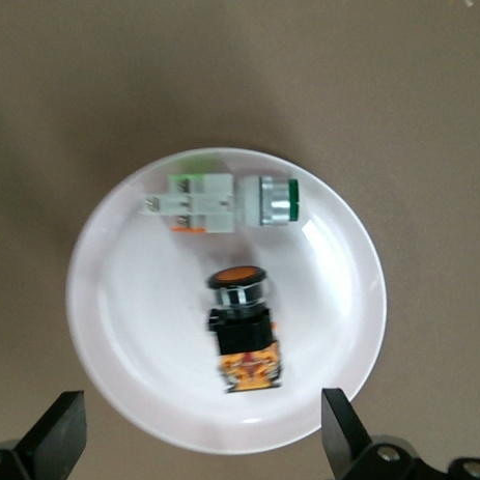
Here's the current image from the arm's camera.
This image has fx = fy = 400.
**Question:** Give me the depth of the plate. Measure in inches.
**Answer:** 10.0 inches.

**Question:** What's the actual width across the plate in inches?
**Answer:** 7.4 inches.

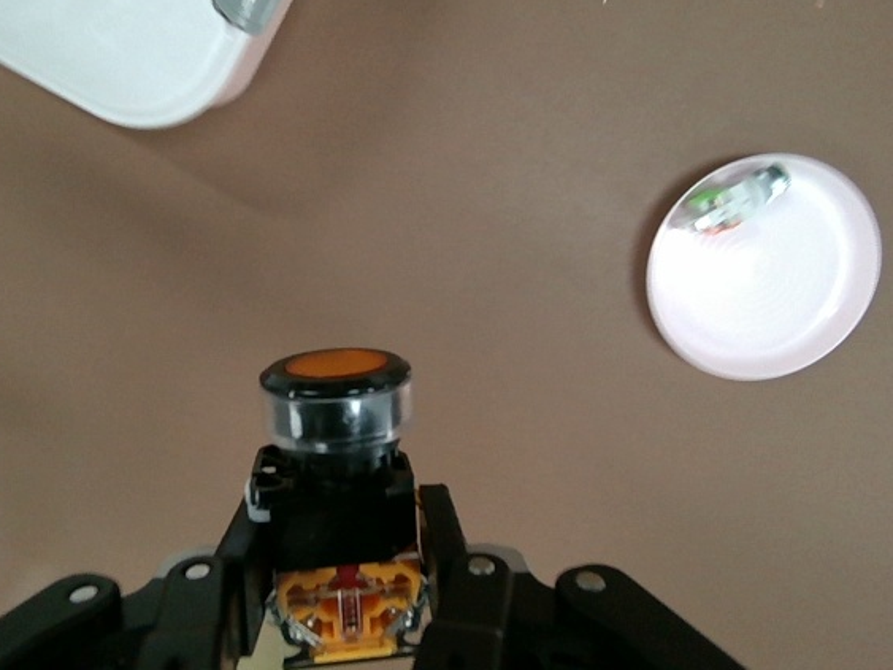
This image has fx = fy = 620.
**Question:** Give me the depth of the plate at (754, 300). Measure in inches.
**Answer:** 20.4 inches.

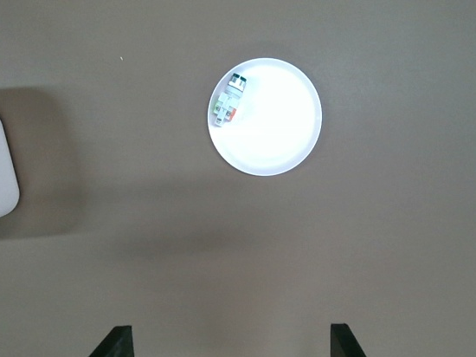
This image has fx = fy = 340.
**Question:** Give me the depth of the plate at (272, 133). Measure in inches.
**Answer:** 22.1 inches.

